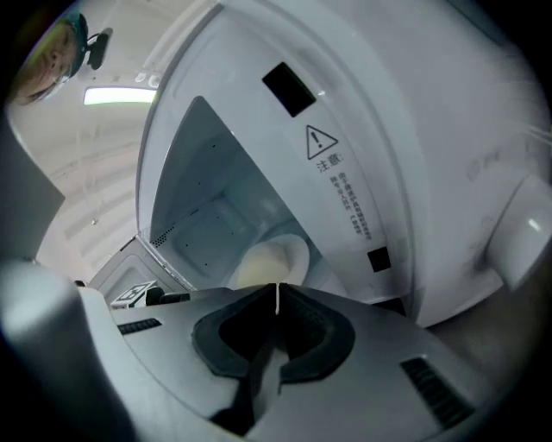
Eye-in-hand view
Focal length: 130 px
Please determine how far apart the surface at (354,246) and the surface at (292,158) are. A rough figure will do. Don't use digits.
fifty-eight millimetres

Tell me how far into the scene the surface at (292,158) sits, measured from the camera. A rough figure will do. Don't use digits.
fifty-three millimetres

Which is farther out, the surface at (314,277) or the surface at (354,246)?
the surface at (314,277)

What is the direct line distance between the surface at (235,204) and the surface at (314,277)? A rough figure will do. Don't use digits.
three hundred forty-seven millimetres

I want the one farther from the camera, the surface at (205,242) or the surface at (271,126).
the surface at (205,242)

